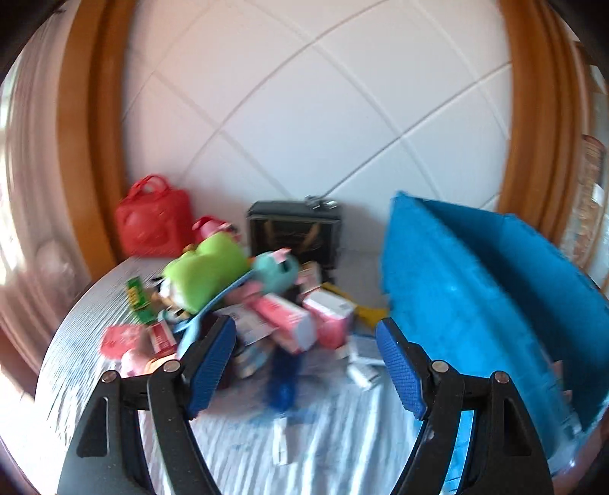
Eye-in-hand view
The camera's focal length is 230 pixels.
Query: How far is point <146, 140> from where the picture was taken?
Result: 649 millimeters
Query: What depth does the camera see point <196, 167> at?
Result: 710 millimeters
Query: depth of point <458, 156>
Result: 620 millimeters
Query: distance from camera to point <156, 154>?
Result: 679 millimeters
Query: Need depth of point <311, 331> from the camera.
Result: 441 millimeters
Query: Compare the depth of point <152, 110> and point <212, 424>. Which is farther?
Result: Point <152, 110>
